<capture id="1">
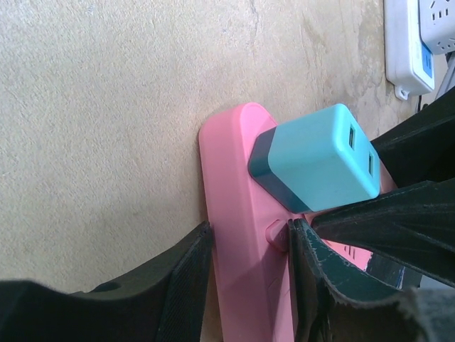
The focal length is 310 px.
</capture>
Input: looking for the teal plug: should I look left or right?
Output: Right.
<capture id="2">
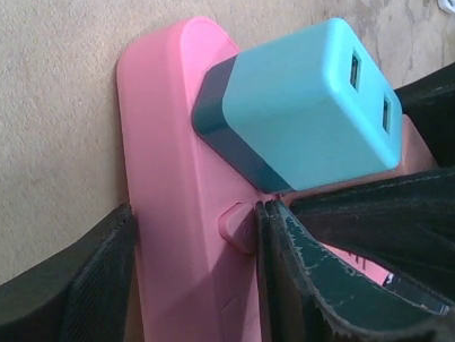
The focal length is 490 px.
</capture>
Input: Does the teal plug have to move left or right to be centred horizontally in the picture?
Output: Left.
